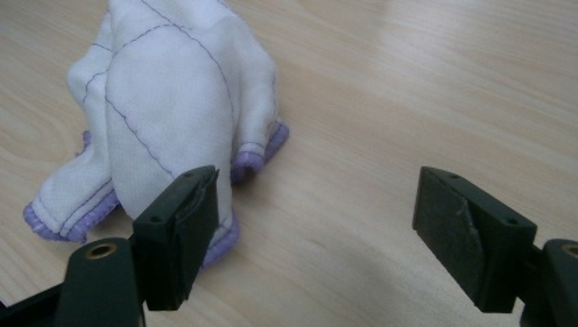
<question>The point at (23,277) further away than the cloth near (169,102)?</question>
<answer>Yes</answer>
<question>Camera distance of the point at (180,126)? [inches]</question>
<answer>Depth: 4.4 inches.</answer>
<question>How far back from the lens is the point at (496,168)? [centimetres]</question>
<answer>I'd say 15.1 centimetres.</answer>
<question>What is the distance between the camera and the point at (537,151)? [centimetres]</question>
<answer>Somewhere near 15.4 centimetres.</answer>
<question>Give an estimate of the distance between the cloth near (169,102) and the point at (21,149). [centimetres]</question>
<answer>They're about 12.7 centimetres apart.</answer>
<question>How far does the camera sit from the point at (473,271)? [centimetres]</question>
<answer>About 6.9 centimetres.</answer>
